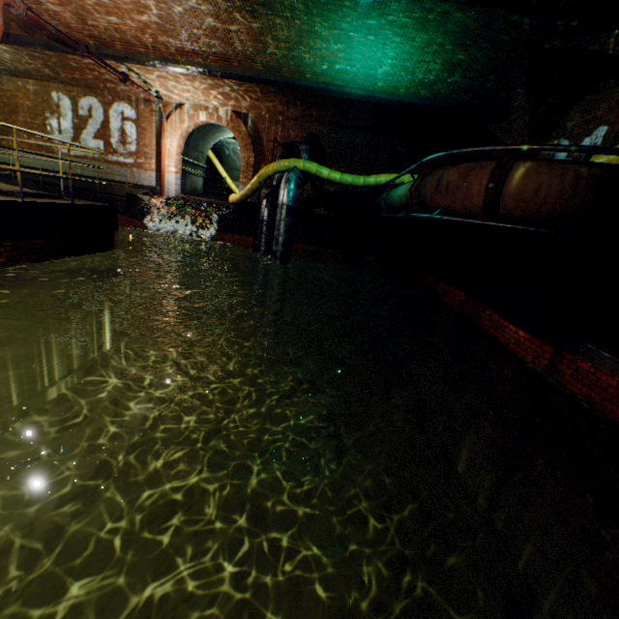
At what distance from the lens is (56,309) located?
24.1ft

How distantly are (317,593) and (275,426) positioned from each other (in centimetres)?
429

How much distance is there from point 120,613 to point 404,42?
12.2 meters

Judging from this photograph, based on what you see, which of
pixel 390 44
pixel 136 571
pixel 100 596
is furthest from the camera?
pixel 390 44

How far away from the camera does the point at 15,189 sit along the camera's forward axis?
7105 mm

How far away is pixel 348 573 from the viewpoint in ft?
17.7

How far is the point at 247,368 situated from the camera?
11742 millimetres

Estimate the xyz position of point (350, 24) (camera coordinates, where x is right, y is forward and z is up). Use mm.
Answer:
(922, 6941, 6388)

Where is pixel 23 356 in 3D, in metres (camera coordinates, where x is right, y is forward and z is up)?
(-6.18, 6.70, -1.01)

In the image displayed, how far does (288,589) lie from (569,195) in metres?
7.43

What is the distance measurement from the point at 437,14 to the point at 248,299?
403 inches

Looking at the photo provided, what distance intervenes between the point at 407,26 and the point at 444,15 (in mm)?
897

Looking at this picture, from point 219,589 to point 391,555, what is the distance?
3.02 metres

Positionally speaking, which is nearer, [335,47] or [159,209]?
[335,47]

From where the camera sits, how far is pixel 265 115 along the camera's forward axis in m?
13.9

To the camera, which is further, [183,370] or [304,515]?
[183,370]

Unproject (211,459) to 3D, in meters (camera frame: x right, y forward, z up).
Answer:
(-2.31, 7.29, -3.54)

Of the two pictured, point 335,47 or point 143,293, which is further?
point 143,293

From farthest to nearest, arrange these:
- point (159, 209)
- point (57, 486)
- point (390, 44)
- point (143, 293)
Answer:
1. point (143, 293)
2. point (159, 209)
3. point (390, 44)
4. point (57, 486)

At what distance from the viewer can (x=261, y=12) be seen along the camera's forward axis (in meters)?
7.01

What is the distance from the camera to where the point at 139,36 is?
28.5 ft

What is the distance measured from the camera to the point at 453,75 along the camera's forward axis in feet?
27.0

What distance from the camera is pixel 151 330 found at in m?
13.0
